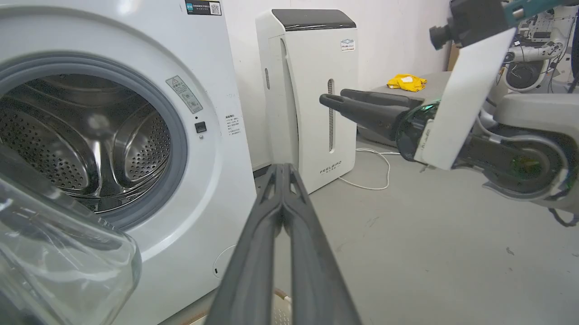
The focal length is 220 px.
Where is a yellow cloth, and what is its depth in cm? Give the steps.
Location: (407, 81)
Opposite edges: (390, 80), (424, 84)
Size in pixels = √((424 − 390)² + (84 − 80)²) = 34 px
True size ≈ 20.4 cm
Depth = focal length × true size / size in pixels = 220 × 20.4 / 34 = 132.0 cm
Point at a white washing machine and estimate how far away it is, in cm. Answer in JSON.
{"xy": [155, 145], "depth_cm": 46.8}
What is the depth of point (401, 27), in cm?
152.5
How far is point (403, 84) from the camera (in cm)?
136.7
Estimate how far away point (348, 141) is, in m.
1.04
